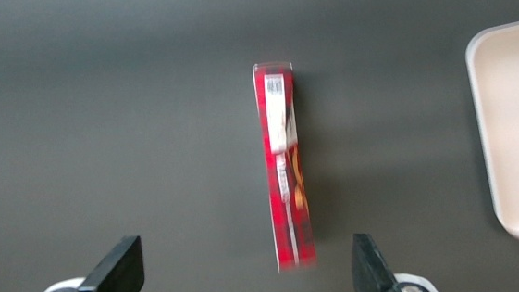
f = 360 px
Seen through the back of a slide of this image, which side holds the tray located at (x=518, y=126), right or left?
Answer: left
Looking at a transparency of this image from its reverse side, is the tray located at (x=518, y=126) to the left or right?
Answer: left
